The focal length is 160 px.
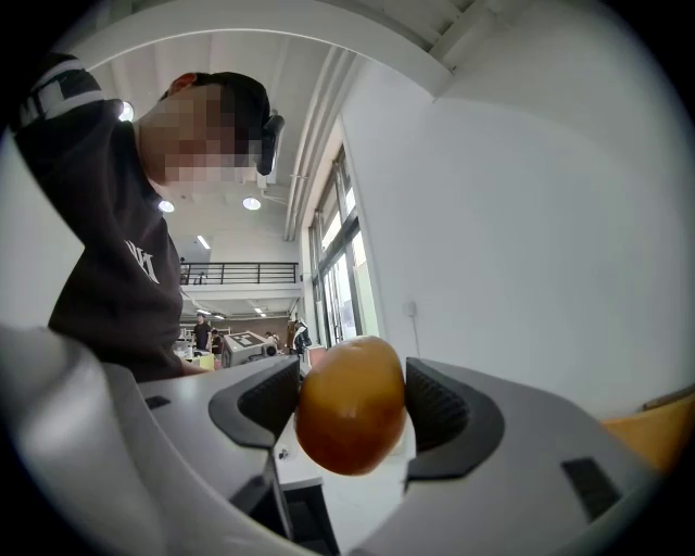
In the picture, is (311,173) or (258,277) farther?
(258,277)

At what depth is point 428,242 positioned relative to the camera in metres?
0.90

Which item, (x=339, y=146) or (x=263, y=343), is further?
(x=339, y=146)

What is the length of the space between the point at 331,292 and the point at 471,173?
9.754 ft

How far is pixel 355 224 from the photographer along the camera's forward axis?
7.573 feet

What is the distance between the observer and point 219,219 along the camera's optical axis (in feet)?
16.32

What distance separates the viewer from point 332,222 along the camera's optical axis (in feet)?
12.13

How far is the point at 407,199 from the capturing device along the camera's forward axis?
103.0cm

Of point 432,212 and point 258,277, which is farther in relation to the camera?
point 258,277

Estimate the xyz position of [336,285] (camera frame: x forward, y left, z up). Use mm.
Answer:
(3121, 263, -138)

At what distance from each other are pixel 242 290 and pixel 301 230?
274.9cm

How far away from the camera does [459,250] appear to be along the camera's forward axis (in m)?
0.72

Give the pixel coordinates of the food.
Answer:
[350,404]

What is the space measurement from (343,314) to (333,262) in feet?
3.42

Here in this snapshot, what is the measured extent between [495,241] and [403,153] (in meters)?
0.93

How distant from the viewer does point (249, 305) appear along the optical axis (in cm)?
573.9

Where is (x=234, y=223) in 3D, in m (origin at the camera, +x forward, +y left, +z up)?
(5.166, 4.270, 2.020)

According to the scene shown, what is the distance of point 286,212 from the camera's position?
5.78 m
